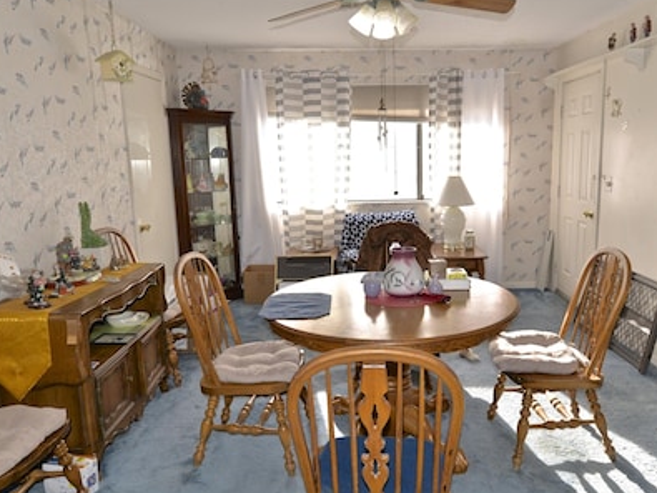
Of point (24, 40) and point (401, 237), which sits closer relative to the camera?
point (24, 40)

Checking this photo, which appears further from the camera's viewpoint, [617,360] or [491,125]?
[491,125]

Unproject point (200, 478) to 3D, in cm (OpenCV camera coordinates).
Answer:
(-56, 103, 251)

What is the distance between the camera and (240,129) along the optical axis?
549 centimetres

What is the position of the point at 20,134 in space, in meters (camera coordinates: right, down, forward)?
(-1.52, -0.56, 2.95)

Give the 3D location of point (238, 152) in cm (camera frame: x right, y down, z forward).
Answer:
(-86, -93, 557)

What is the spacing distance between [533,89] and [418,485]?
191 inches

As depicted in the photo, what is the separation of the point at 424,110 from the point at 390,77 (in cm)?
47

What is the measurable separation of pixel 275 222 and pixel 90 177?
2082mm

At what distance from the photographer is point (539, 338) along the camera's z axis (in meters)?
2.62

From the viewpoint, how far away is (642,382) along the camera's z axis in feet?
10.6

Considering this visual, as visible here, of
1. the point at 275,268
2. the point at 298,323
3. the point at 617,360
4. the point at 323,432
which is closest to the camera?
the point at 298,323

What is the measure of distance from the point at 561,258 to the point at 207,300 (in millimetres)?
3800

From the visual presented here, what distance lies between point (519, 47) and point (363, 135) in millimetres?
1735

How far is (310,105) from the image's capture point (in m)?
5.36

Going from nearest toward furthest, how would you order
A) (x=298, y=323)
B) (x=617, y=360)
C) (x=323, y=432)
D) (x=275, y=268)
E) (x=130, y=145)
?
(x=298, y=323)
(x=323, y=432)
(x=617, y=360)
(x=130, y=145)
(x=275, y=268)

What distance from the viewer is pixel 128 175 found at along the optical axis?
13.8 ft

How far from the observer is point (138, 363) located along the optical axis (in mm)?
3077

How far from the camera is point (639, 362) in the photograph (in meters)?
3.39

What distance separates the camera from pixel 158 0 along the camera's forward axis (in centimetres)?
373

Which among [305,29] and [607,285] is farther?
[305,29]

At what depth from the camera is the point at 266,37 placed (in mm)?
4817

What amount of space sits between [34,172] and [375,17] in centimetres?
195
